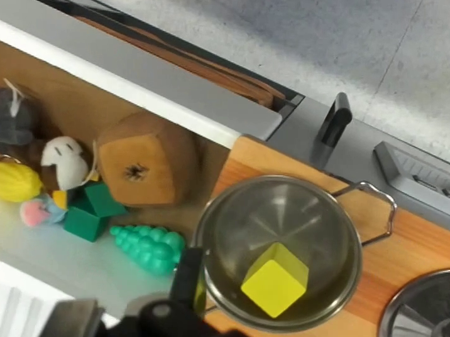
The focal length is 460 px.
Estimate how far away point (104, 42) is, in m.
0.39
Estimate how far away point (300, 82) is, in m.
0.81
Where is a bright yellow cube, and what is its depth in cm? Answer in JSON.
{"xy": [274, 283], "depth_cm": 27.7}
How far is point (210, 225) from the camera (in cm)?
29.0
